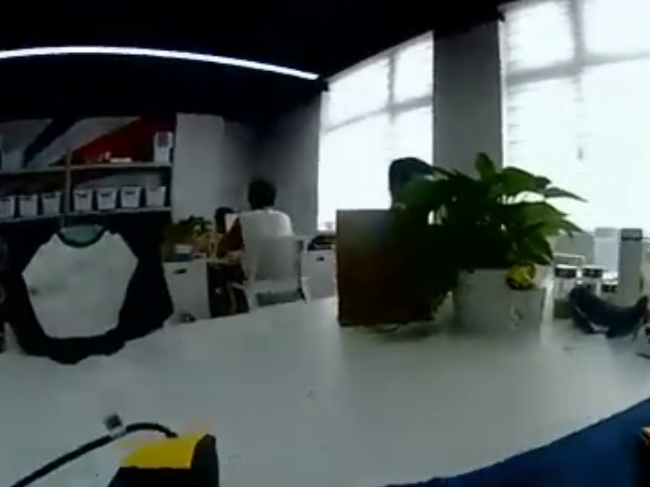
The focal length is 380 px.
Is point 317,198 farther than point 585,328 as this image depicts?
Yes

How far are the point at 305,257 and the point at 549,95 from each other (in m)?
2.160

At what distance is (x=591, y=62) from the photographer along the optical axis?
179.7 cm

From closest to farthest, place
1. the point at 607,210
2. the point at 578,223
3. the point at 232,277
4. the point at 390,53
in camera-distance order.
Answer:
the point at 607,210 → the point at 578,223 → the point at 232,277 → the point at 390,53

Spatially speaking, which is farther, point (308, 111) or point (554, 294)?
point (308, 111)

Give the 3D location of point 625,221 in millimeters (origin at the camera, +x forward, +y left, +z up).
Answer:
(1720, -1731, 161)

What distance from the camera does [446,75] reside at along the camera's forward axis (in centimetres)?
275.3

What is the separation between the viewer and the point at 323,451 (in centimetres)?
34.7

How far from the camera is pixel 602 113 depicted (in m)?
1.783

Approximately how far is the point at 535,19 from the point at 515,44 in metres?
0.260

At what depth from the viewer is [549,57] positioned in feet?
6.716

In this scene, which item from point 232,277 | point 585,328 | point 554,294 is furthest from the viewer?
point 232,277

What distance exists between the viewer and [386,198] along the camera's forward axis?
11.378 feet

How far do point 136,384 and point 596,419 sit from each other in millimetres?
643

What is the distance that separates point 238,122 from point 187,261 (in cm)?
320.6

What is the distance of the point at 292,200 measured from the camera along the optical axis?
485.0 cm

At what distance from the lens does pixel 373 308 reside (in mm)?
837

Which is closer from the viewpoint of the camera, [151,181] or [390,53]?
[390,53]

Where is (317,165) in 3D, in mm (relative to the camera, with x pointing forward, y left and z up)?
(4396, 107, 899)

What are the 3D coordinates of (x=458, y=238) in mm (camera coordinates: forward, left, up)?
(719, -263, 12)

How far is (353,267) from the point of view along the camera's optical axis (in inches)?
32.82

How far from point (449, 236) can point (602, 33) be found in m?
2.215

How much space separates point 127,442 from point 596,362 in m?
0.676
